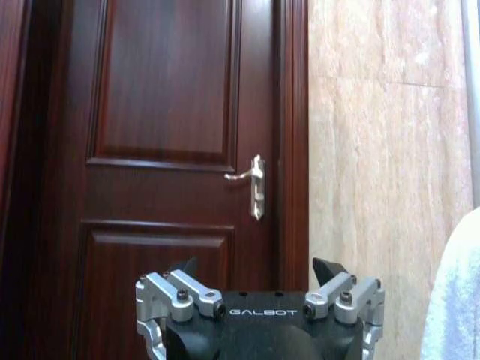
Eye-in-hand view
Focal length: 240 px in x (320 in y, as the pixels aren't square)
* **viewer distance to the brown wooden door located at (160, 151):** 74.4 cm
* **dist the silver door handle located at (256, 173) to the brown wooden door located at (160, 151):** 29.8 cm
